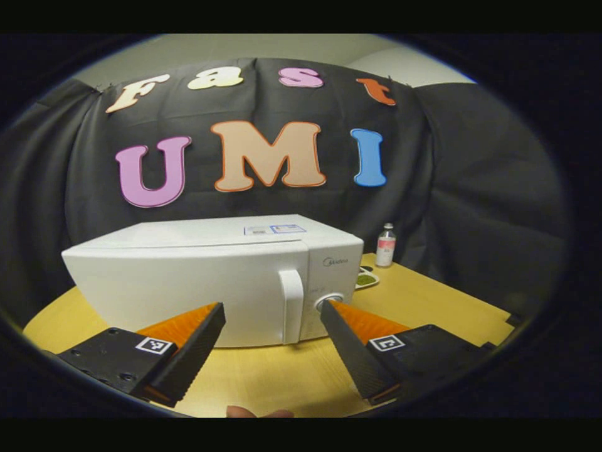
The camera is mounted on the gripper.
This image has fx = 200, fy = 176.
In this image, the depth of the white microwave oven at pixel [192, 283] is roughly 20 cm.
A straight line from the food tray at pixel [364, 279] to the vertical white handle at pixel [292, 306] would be 41 cm long.
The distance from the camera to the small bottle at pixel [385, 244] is 64 cm.
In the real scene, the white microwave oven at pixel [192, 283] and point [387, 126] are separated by 91 cm, point to point.
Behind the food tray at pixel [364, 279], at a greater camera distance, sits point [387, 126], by 14 cm.
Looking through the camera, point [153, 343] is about 6 cm away.
